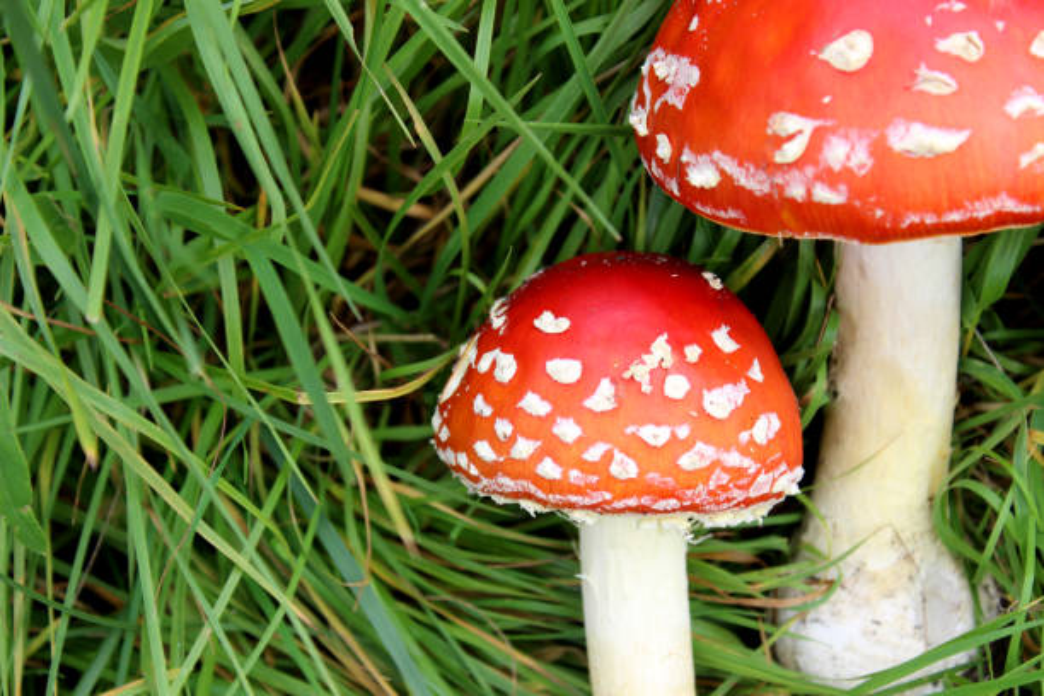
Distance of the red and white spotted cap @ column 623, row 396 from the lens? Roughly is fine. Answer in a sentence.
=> Seen from the camera, the red and white spotted cap @ column 623, row 396 lies at a depth of 282 mm.
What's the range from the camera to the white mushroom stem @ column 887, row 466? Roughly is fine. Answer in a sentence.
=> The range from the camera to the white mushroom stem @ column 887, row 466 is 324 mm.
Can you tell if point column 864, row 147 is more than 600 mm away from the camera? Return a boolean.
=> False
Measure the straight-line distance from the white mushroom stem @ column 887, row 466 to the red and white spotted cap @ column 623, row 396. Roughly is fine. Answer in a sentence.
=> The direct distance between the white mushroom stem @ column 887, row 466 and the red and white spotted cap @ column 623, row 396 works out to 76 mm.
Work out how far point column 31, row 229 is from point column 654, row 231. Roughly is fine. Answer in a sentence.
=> Between point column 31, row 229 and point column 654, row 231, the distance is 133 mm.
